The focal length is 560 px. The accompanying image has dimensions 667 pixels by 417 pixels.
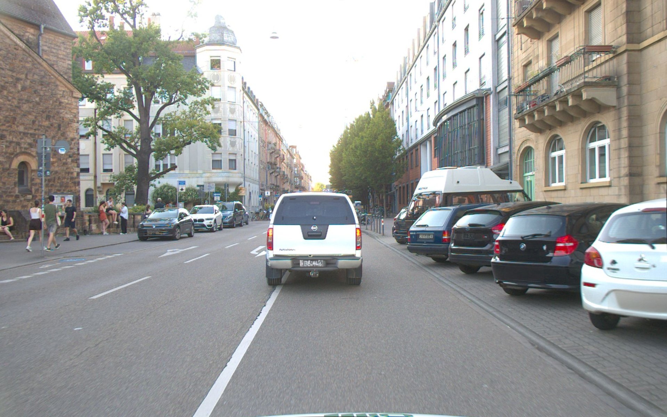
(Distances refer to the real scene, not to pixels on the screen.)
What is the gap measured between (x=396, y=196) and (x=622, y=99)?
61569mm

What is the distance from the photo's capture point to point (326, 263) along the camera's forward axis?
9812 mm

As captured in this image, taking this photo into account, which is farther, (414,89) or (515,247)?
(414,89)

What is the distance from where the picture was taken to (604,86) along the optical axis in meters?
16.9

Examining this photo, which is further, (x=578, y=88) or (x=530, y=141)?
(x=530, y=141)

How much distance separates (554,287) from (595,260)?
1.54 meters

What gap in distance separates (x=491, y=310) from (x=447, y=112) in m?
30.7

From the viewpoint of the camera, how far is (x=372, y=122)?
57.7 meters

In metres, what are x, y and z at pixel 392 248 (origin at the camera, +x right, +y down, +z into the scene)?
(1.94, 1.51, 20.34)

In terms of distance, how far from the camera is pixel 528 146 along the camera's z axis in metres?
26.1

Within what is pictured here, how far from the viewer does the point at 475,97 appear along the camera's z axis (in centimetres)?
3268

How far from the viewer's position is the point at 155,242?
24665 millimetres

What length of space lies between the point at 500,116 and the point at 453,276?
824 inches

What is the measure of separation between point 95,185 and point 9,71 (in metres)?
40.3

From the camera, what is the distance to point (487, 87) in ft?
106

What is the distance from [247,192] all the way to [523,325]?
59.0 meters

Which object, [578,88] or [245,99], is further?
[245,99]

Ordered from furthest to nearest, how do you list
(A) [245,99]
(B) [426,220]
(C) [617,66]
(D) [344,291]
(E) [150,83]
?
1. (A) [245,99]
2. (E) [150,83]
3. (C) [617,66]
4. (B) [426,220]
5. (D) [344,291]

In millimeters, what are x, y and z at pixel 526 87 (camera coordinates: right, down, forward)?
(7160, -4306, 21474)

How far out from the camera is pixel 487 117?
32.3 metres

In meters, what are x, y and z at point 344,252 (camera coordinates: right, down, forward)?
(0.09, 0.79, 9.83)

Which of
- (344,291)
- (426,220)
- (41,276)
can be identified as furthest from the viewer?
(426,220)

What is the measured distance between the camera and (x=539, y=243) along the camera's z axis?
8205mm
